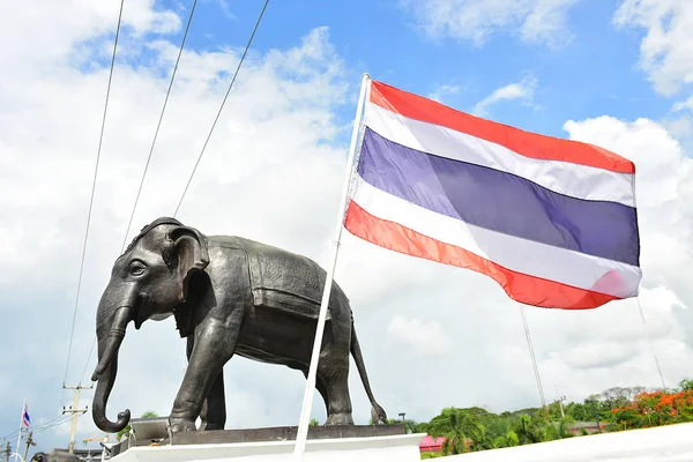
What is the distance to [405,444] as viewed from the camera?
679cm

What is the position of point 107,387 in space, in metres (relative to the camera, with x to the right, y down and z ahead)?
(-2.39, 1.57, 6.00)

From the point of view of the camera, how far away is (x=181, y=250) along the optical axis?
641 centimetres

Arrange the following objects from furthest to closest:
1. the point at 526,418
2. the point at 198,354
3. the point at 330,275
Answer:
1. the point at 526,418
2. the point at 198,354
3. the point at 330,275

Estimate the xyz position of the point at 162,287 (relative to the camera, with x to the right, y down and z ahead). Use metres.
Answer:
(-1.95, 0.59, 6.36)

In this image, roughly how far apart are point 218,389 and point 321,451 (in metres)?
1.52

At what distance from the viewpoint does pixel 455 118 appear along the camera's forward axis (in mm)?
6230

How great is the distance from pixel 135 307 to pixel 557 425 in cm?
2745

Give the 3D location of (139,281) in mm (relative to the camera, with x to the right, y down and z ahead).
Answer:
(-2175, 527, 6289)

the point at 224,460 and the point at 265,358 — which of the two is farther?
the point at 265,358

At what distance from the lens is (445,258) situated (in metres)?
5.59

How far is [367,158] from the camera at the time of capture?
5625 millimetres

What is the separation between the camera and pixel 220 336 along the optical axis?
6.04m

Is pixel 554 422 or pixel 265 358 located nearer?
pixel 265 358

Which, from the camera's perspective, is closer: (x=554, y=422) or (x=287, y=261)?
(x=287, y=261)

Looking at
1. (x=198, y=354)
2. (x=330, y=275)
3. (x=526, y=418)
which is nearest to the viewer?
(x=330, y=275)

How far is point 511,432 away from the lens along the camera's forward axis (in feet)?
96.3

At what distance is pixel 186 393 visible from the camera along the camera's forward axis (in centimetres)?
584

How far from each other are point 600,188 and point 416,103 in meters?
2.35

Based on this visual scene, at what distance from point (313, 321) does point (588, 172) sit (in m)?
3.46

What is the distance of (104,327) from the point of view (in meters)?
6.13

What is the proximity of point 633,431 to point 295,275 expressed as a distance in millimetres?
3679

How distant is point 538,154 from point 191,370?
428 centimetres
